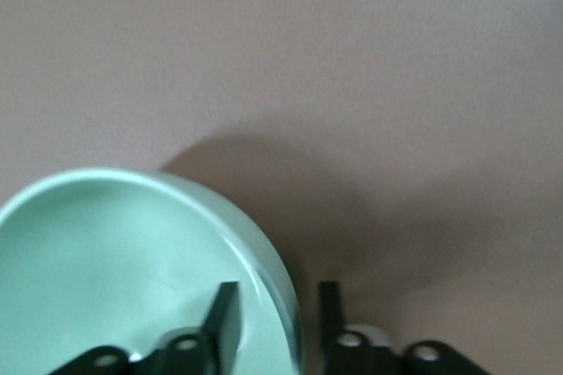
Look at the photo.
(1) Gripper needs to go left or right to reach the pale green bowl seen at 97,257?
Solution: left
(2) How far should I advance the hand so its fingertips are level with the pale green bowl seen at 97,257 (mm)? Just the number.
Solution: 16
